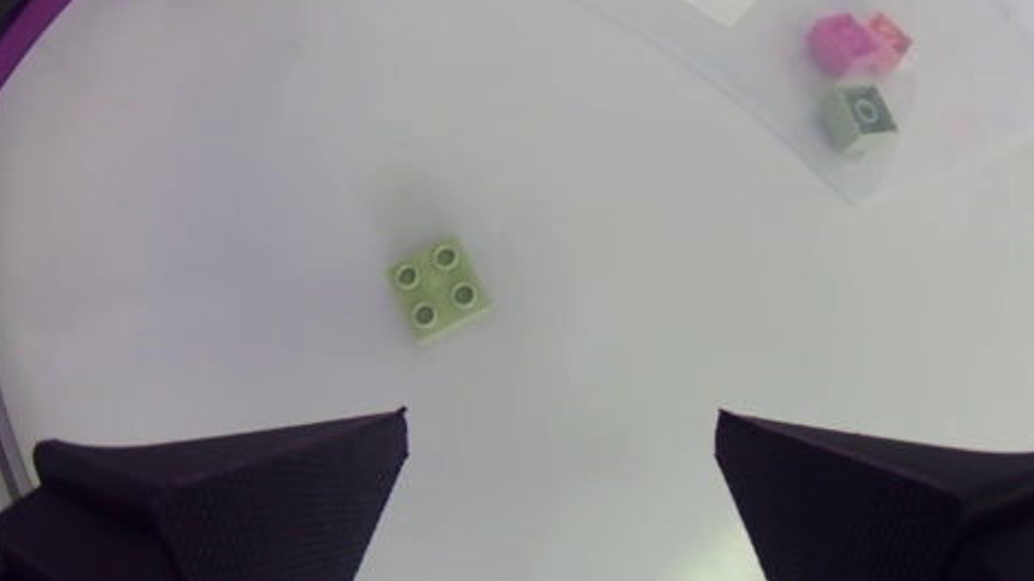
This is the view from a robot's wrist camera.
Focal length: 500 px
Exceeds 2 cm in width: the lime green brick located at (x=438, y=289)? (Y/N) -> Y
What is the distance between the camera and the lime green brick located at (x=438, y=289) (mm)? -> 184 mm
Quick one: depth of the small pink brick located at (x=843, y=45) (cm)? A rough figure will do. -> 22 cm
